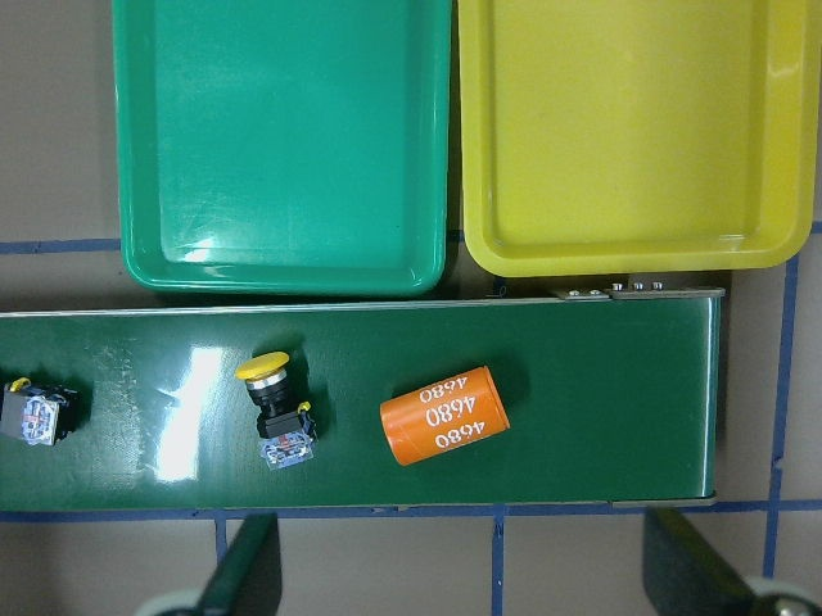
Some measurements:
1. Distance the end effector must still advance to draw even with the yellow-capped button at x=261, y=366?
(1) 5 inches
(2) 10 inches
(2) 10 inches
2. Fingertips to the orange cylinder at x=457, y=411: how far?
(1) 10 inches
(2) 5 inches
(3) 3 inches
(1) 10 inches
3. Could you tell me how far to the left or right the yellow-capped button at x=261, y=366 is from the fingers?
(1) 5 inches to the right
(2) 5 inches to the left
(2) 5 inches to the left
